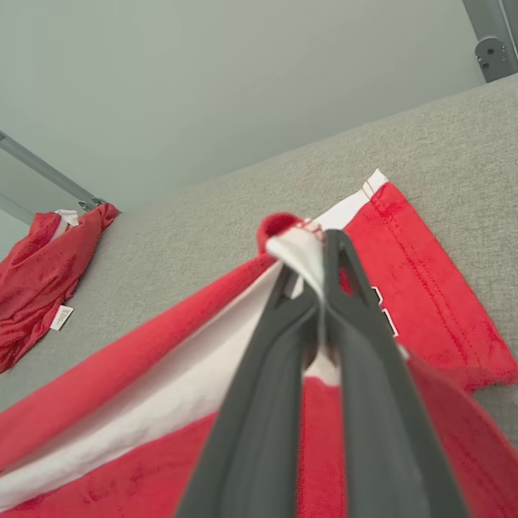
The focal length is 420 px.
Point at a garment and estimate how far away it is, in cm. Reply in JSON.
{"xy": [29, 284], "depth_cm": 44.0}
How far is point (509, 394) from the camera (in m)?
0.165
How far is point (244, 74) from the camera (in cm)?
66.6
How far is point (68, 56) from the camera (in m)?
0.721
